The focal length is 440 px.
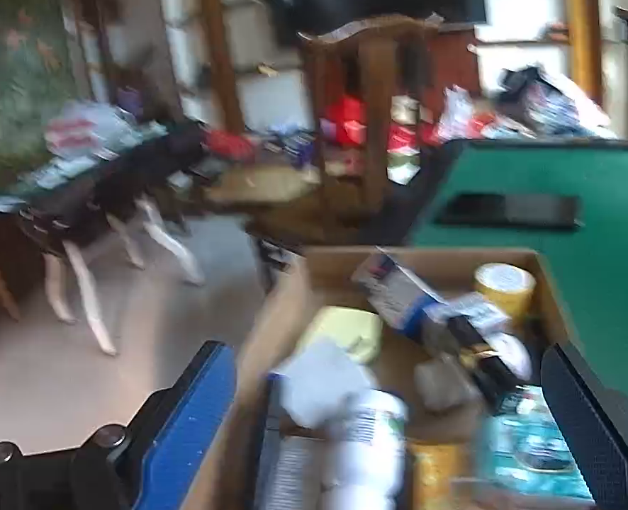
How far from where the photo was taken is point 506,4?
1784 mm

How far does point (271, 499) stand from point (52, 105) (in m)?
3.18

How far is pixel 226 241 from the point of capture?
7.860ft

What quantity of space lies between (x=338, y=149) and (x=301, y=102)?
537 millimetres

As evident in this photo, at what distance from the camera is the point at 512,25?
6.000 feet

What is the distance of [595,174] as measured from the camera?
495 mm

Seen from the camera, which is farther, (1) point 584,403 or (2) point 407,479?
(2) point 407,479

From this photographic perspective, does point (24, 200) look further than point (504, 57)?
No

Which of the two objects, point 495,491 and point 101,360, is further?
point 101,360

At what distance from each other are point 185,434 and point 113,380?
1.72m

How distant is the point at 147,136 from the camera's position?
1.60m

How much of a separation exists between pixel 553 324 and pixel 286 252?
1047 mm

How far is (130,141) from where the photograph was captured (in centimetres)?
159.1

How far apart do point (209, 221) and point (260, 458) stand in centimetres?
261.3

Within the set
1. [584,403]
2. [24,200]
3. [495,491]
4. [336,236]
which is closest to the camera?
[584,403]

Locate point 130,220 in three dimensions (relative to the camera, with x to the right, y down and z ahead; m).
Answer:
(-0.894, -0.150, 1.981)

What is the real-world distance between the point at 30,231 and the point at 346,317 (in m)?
1.35

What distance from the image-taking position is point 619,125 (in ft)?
5.64

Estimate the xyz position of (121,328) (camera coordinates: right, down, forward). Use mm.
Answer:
(-898, 343, 1864)

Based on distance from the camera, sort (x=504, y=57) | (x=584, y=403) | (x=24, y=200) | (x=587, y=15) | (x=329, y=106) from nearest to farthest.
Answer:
(x=584, y=403), (x=24, y=200), (x=587, y=15), (x=504, y=57), (x=329, y=106)

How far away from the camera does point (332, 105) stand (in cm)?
250.2

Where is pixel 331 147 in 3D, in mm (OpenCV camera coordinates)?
(90, -600, 2399)

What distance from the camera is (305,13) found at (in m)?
2.18
